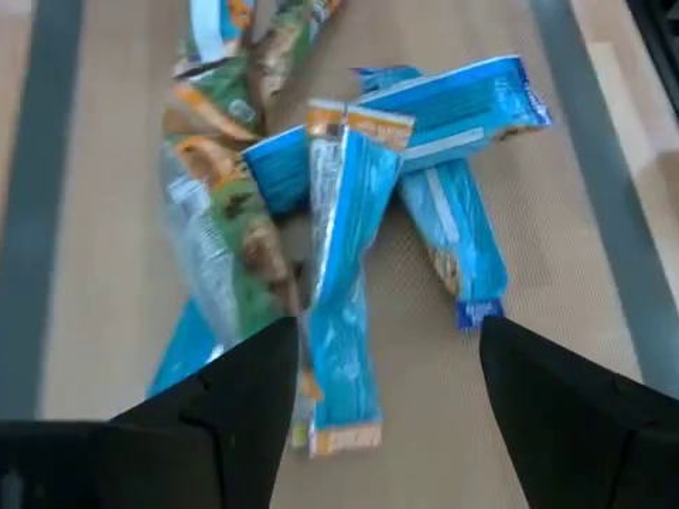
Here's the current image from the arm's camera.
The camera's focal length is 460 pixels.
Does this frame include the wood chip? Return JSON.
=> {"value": false}
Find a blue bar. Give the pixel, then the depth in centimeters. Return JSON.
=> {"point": [341, 284], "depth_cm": 16.6}
